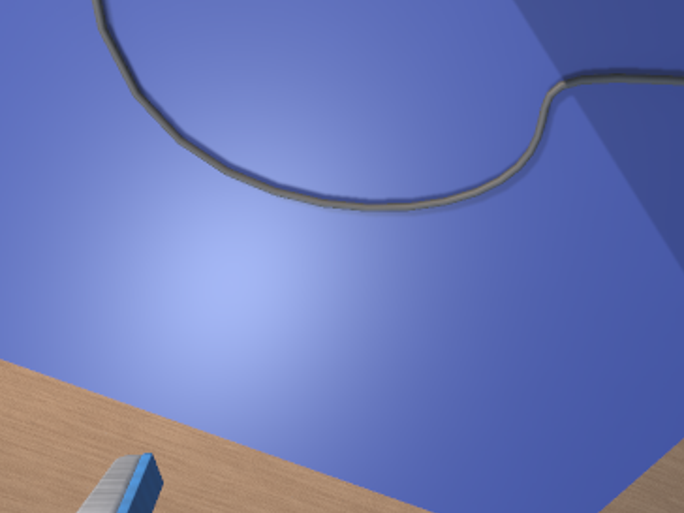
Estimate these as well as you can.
How much distance separates the camera from the surface at column 324, row 170?
39.1 centimeters.
How much distance separates the camera from the surface at column 681, row 235?
38.1 centimeters.
How much distance separates the camera from the surface at column 459, row 320?
43.7 centimeters.
How much distance separates the camera from the surface at column 369, row 237?
41.2 centimeters.
How much distance separates the camera from the surface at column 421, row 64?
35.0 centimeters.
How much distance separates the camera from the surface at column 440, row 408?
48.3 centimeters.
